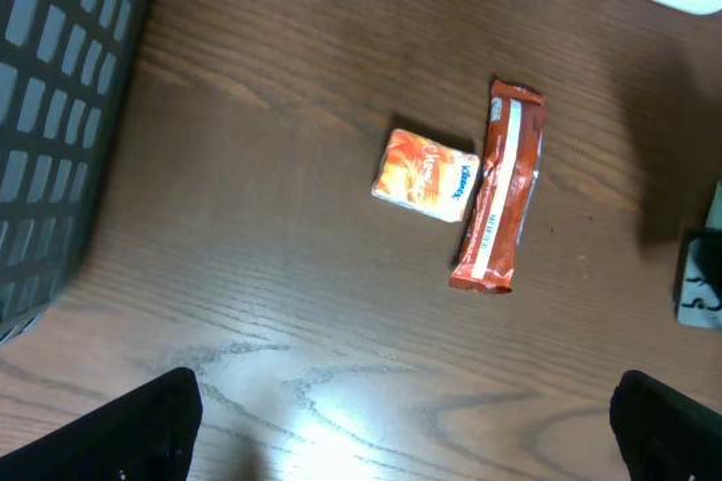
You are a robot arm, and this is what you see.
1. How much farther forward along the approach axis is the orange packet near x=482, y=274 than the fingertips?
~232 millimetres.
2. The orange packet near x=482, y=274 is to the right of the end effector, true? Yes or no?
Yes.
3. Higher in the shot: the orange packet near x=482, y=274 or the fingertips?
The orange packet near x=482, y=274.
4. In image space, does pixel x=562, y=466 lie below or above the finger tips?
Below.
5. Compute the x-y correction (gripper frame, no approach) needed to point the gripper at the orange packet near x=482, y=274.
Right 63 millimetres; down 105 millimetres.
